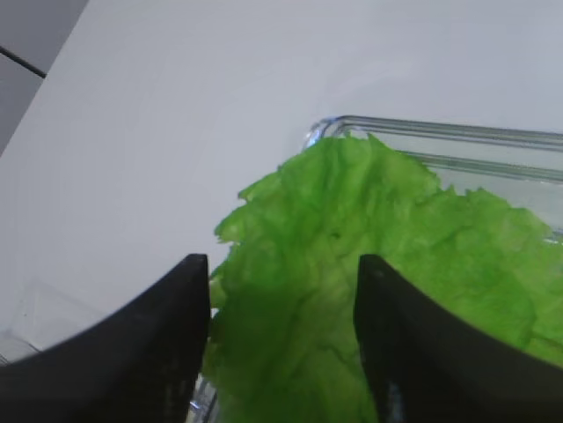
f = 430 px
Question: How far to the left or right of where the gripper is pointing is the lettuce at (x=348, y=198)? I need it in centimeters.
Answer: 2 cm to the right, roughly.

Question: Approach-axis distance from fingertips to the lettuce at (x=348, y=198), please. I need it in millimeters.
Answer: 32 mm forward.

